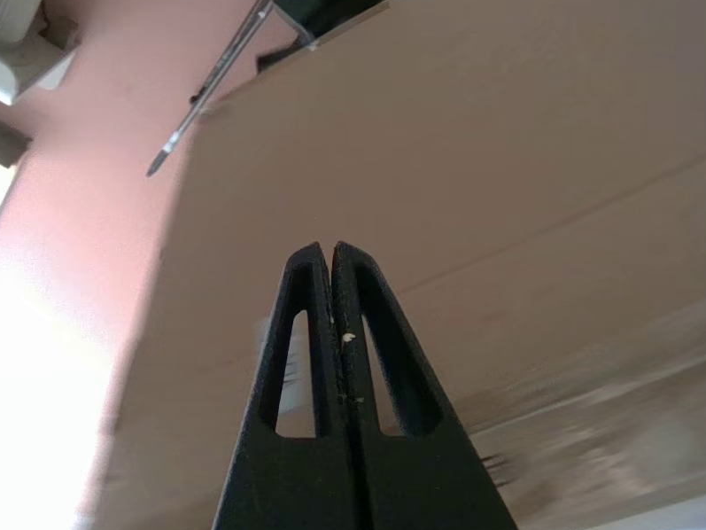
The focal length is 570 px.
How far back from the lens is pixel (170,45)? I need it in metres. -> About 1.3 metres
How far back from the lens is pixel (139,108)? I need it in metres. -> About 1.4 metres
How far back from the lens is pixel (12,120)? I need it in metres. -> About 1.4 metres
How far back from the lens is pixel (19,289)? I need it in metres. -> About 1.6 metres
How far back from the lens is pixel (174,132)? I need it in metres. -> About 1.4 metres
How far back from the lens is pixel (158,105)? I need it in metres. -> About 1.4 metres
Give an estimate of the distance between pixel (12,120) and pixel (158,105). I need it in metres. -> About 0.4 metres
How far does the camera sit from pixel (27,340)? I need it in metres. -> About 1.7 metres
